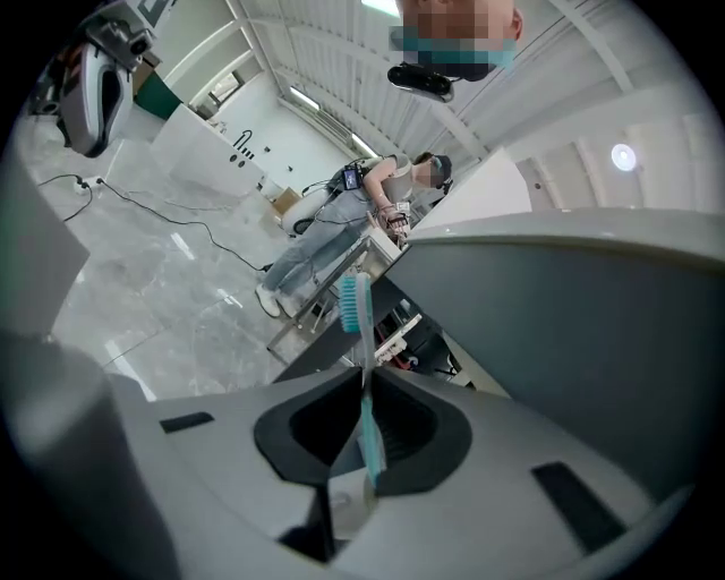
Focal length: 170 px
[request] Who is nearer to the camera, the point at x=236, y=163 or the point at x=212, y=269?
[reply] The point at x=212, y=269.
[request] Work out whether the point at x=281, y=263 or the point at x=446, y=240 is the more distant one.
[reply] The point at x=281, y=263.
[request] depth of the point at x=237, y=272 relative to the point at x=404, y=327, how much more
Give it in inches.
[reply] 6.7 inches.
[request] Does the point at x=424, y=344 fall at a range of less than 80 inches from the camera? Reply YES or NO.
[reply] YES.
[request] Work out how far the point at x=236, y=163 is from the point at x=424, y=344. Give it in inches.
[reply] 108.0 inches.
